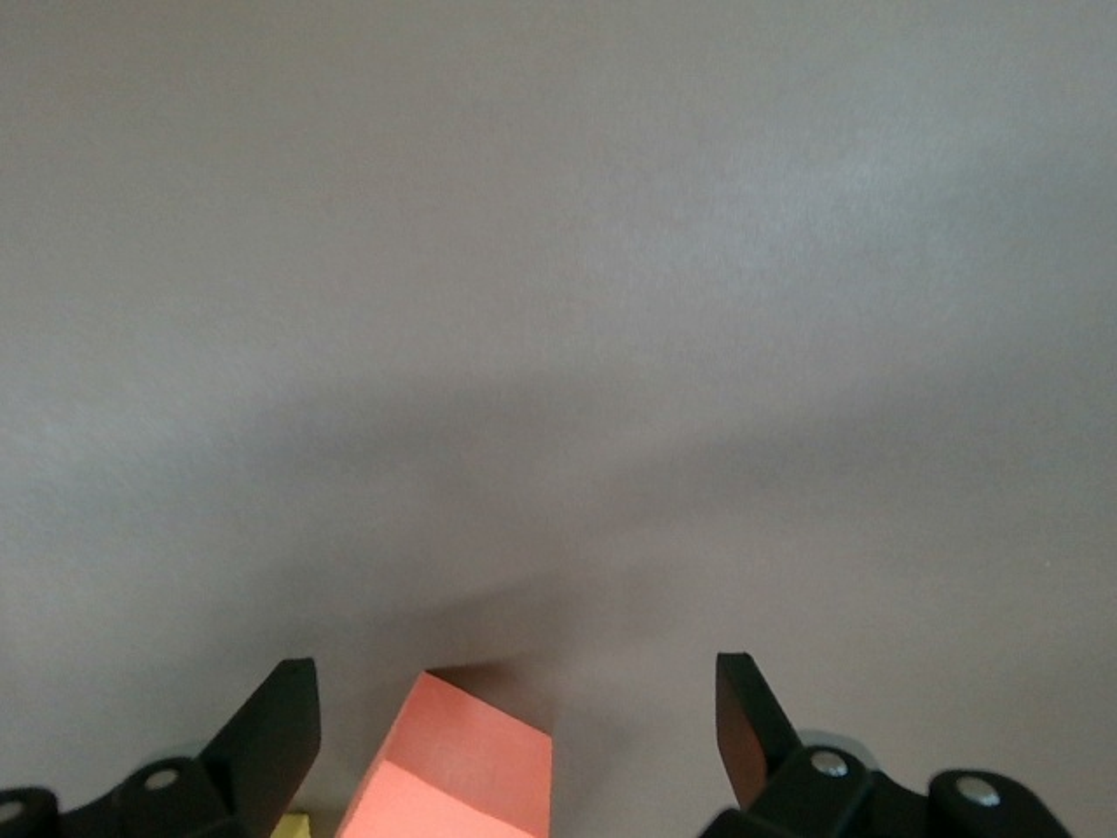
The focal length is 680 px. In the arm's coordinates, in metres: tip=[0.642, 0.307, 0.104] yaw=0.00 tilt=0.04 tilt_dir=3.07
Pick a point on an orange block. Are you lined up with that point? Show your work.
Orange block: pixel (459, 769)
Going straight down, the gripper lands at: (543, 540)
Gap right in the picture: about -0.029 m
Gap up in the picture: about -0.072 m
Picture right, in the arm's axes = (cos(yaw), sin(yaw)) = (cos(0.00), sin(0.00)) = (1.000, 0.000)
Picture up, in the arm's axes = (-sin(yaw), cos(yaw)) = (0.000, 1.000)
Move = gap right * picture right + gap up * picture up = -0.029 * (1.000, 0.000) + (-0.072) * (0.000, 1.000) = (-0.029, -0.072) m
Goal = tip + move = (0.642, 0.307) + (-0.029, -0.072) = (0.613, 0.235) m
Distance to move = sqrt((-0.029)^2 + (-0.072)^2) = 0.078 m
Lined up (within 0.02 m)? 0.078 >= 0.02, so no
